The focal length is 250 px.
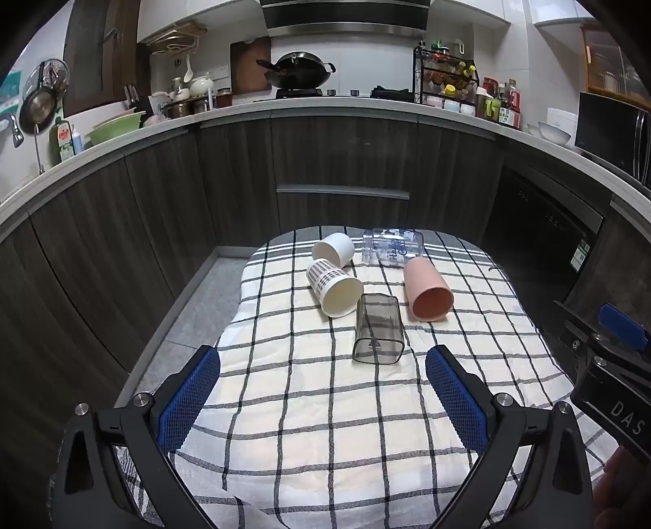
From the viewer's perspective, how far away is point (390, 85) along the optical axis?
3.718 ft

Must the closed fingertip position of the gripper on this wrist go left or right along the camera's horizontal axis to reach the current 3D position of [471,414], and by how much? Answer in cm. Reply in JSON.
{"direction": "right", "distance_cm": 5.0}

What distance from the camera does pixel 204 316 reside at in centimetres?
105.6

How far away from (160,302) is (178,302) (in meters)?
0.13

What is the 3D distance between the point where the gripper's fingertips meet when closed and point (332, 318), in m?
0.28

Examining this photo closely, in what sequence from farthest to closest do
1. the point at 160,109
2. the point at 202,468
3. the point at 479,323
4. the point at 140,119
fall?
1. the point at 160,109
2. the point at 140,119
3. the point at 479,323
4. the point at 202,468

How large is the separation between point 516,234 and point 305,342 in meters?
0.90

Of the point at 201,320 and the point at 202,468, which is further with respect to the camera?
the point at 201,320

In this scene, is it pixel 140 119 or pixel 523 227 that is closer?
pixel 523 227

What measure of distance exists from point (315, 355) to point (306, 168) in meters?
0.87

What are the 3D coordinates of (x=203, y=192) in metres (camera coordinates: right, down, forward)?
(-0.599, -0.422, 1.099)

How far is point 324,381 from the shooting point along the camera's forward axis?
31.5cm

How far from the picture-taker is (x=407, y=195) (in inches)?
39.81

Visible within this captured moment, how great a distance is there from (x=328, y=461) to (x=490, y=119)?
137.7 centimetres

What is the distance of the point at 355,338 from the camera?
36.9 centimetres

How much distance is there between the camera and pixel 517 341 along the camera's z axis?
340mm

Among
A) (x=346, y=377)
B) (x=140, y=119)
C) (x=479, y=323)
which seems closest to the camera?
(x=346, y=377)

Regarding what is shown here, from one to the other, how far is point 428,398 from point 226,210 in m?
1.20

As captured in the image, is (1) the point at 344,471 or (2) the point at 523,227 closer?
(1) the point at 344,471

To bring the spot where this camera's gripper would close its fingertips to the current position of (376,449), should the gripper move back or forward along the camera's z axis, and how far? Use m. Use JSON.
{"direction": "forward", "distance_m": 0.106}

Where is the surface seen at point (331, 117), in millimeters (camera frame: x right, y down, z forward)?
(34, -627, 846)

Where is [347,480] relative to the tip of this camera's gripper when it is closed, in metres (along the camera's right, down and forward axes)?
(0.027, 0.189, 0.076)

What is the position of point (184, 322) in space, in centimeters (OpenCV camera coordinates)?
(-64.3, 21.2, 101.7)

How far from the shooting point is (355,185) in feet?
3.35

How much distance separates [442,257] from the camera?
1.767 ft

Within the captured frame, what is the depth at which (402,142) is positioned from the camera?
2.850 ft

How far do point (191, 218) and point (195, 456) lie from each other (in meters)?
1.07
